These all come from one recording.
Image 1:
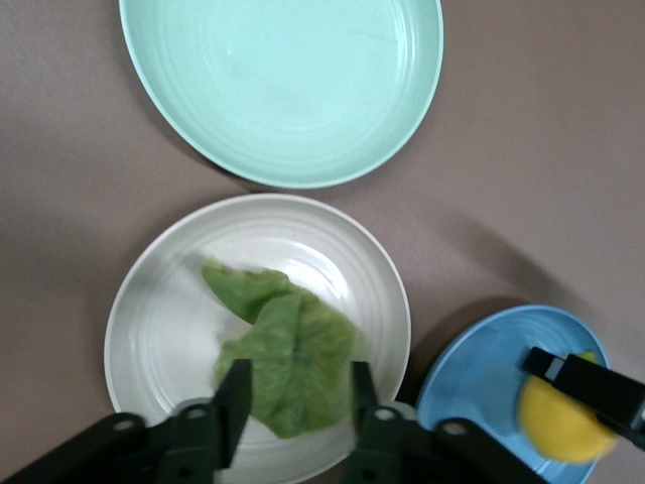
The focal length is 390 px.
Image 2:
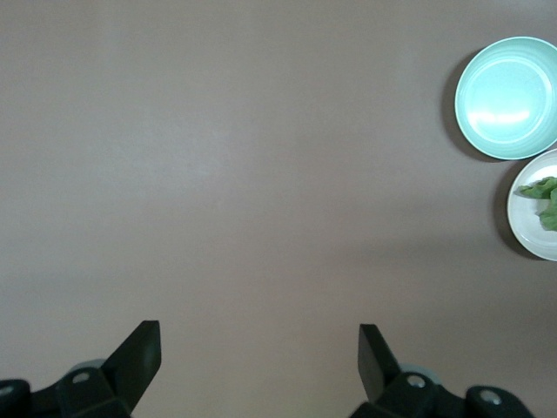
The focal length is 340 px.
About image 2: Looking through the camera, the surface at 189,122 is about 60.5 centimetres away.
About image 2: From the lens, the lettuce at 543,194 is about 58.2 centimetres away.
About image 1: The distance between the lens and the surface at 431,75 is 26.2 centimetres.
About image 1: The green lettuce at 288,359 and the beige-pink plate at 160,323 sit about 8.6 centimetres from each other.
